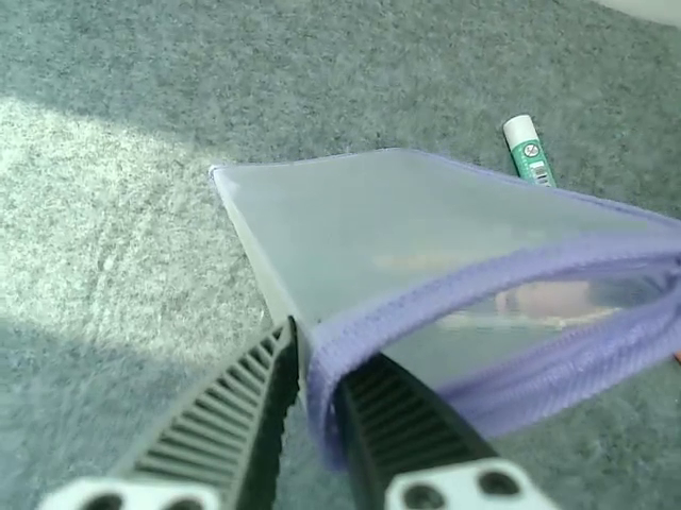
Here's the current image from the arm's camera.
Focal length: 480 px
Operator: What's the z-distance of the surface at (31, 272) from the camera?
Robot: It's about 25.0 centimetres away.
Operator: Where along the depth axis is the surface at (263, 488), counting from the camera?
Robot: That's 8.7 centimetres.
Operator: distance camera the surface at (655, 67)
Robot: Estimated at 42.4 centimetres.
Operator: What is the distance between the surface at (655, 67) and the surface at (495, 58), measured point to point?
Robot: Best guess: 16.3 centimetres.
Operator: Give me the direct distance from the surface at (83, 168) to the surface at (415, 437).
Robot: They're about 25.9 centimetres apart.
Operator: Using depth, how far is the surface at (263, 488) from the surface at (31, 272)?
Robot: I get 22.1 centimetres.
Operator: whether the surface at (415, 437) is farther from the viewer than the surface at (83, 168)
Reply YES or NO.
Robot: NO
